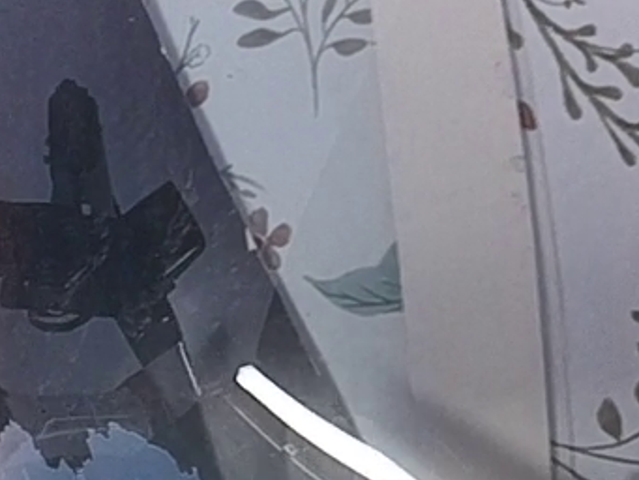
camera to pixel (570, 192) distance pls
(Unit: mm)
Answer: About 95 millimetres from the camera.
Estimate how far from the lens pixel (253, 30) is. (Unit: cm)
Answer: Roughly 13.1 centimetres.
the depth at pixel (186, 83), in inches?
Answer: 5.7 inches from the camera.
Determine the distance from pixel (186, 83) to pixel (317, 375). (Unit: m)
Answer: Around 0.072 metres.
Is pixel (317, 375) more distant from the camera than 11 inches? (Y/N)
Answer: N
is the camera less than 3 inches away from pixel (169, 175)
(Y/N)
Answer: N
